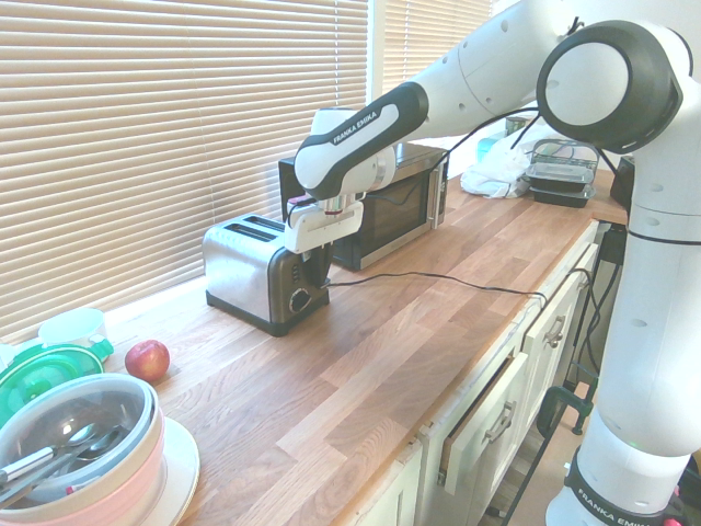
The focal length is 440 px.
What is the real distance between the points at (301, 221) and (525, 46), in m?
0.448
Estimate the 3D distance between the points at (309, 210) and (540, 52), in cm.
45.7
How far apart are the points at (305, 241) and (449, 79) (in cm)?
39.1
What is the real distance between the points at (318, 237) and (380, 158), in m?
0.205
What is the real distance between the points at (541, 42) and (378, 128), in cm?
21.1
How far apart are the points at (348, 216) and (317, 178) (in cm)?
24.6
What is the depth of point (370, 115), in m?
0.589
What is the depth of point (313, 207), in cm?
82.8
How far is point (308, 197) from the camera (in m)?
0.826
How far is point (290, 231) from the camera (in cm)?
79.9
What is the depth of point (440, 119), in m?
0.559
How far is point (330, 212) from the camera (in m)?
0.835
